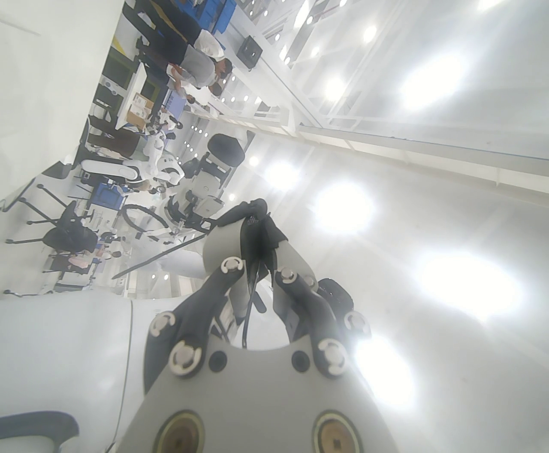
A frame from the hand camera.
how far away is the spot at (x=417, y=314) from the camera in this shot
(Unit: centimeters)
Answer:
369.4 cm
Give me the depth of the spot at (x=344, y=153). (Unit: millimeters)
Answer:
4632 mm
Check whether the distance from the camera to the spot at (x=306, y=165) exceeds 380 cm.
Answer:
Yes
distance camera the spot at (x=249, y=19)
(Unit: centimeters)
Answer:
360.9 cm
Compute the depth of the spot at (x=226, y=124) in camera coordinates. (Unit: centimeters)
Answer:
676.3 cm
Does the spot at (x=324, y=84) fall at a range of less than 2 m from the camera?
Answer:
No
